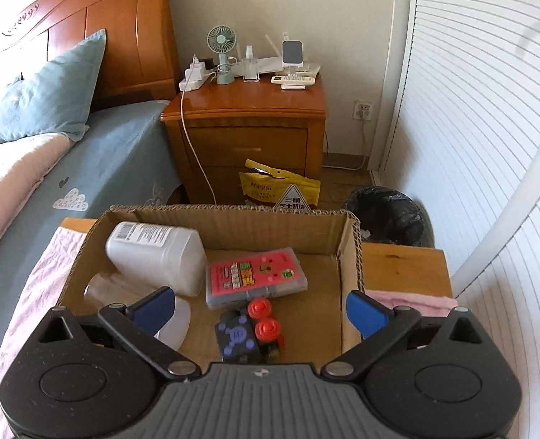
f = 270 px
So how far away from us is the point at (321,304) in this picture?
0.230 m
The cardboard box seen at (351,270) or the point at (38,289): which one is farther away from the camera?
The point at (38,289)
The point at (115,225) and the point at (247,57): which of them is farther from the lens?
The point at (247,57)
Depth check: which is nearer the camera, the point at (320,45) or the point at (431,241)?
The point at (431,241)
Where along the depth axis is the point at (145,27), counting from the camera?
0.648 m
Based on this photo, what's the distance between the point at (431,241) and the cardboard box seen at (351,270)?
0.624 m
